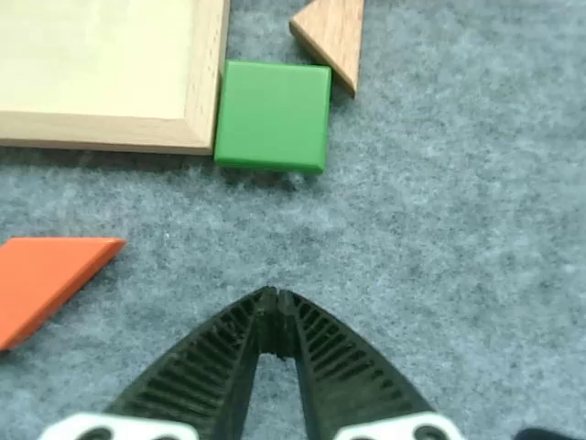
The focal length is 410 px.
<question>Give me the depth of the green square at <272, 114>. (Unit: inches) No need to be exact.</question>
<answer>5 in</answer>
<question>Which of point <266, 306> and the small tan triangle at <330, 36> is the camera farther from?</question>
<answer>the small tan triangle at <330, 36></answer>
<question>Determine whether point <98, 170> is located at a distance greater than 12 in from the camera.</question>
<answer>no</answer>
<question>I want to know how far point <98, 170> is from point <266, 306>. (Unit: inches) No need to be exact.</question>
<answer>3 in</answer>
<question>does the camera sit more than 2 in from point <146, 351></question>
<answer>yes</answer>
